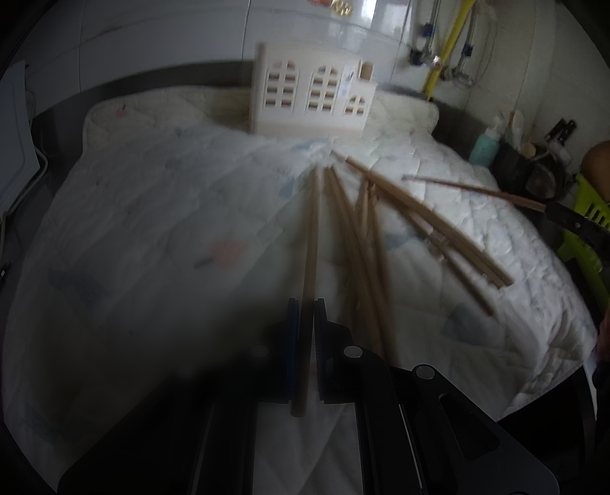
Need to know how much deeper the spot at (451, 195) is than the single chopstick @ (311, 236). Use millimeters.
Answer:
113 mm
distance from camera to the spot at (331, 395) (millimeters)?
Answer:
63 mm
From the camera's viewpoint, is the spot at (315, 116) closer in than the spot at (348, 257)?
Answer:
No
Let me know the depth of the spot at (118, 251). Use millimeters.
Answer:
137 mm
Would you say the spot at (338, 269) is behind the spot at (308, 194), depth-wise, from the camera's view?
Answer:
No
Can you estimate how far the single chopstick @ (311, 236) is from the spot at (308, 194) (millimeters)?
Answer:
65 mm
